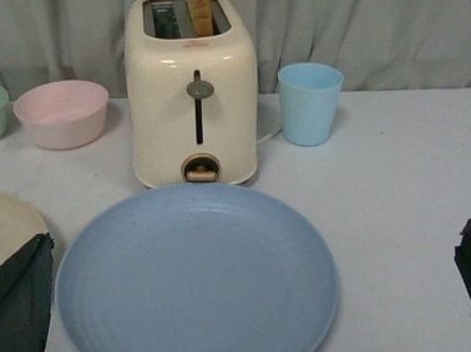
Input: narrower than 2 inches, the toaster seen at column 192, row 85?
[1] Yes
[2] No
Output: [2]
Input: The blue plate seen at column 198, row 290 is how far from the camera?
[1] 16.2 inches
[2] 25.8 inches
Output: [1]
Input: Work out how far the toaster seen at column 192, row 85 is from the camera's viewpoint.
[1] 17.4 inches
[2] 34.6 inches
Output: [1]
